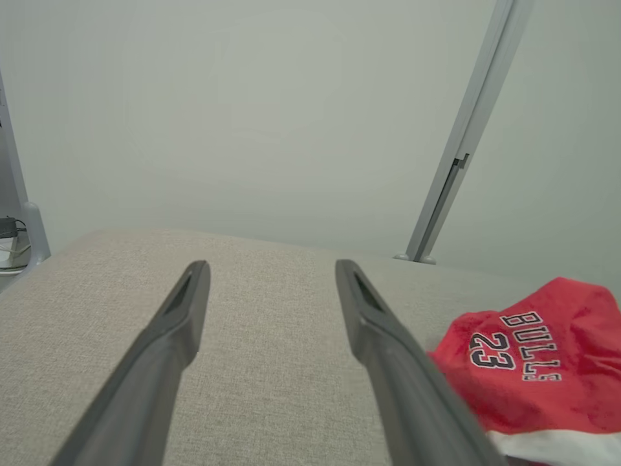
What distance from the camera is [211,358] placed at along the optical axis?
262mm

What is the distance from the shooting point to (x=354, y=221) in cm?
78.4

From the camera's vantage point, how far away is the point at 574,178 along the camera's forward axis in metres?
0.759

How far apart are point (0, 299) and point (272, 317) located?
28.8 centimetres

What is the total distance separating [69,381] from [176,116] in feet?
1.908

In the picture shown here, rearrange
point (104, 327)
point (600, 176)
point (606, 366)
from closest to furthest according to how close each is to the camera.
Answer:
point (606, 366) < point (104, 327) < point (600, 176)

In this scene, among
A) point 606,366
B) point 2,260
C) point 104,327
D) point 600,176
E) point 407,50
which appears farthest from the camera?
point 2,260

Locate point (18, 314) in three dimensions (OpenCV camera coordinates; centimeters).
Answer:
(-28.7, 8.0, 27.4)

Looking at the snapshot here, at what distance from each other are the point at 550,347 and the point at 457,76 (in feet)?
1.927

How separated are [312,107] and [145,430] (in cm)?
68.5

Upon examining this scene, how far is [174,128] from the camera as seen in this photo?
671 mm

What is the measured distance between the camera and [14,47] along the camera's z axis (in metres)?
0.579

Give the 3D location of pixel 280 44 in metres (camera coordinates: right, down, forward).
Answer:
(-0.059, -0.365, 0.619)

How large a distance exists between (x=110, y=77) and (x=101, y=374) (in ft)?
2.082

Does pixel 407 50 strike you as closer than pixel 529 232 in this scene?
Yes

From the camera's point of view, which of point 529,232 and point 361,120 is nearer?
point 361,120

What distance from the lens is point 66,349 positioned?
0.246 metres

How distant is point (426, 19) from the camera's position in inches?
24.25

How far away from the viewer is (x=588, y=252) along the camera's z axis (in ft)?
2.755

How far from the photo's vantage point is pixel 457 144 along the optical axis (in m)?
0.721

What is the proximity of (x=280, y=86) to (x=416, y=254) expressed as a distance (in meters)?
0.525

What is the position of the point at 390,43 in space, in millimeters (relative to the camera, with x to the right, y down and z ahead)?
(151, -363, 630)

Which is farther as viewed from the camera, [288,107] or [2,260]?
[2,260]
